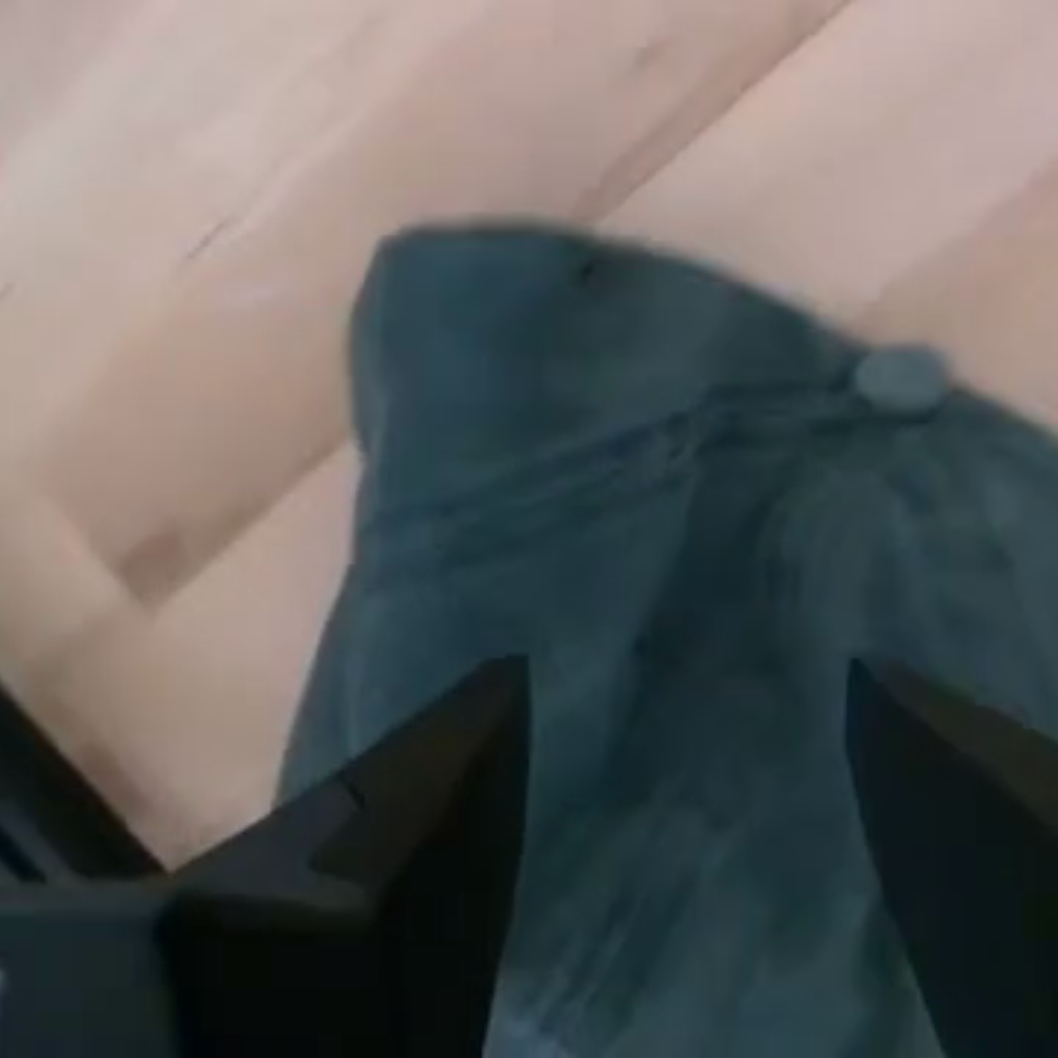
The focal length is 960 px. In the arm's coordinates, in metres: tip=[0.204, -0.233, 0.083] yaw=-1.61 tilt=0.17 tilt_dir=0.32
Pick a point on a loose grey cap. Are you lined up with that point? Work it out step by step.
Loose grey cap: pixel (777, 648)
Where the gripper would land: (684, 553)
Gap right in the picture: about 0.020 m
Gap up in the picture: about -0.020 m
Picture right, in the arm's axes = (cos(yaw), sin(yaw)) = (cos(-1.61), sin(-1.61)) = (-0.039, -0.999)
Picture up, in the arm's axes = (-sin(yaw), cos(yaw)) = (0.999, -0.039)
Move = gap right * picture right + gap up * picture up = 0.020 * (-0.039, -0.999) + (-0.020) * (0.999, -0.039) = (-0.021, -0.019) m
New position = tip + move = (0.204, -0.233) + (-0.021, -0.019) = (0.183, -0.252) m
Distance to move = sqrt((-0.021)^2 + (-0.019)^2) = 0.028 m
Lined up (within 0.02 m)? 0.028 >= 0.02, so no
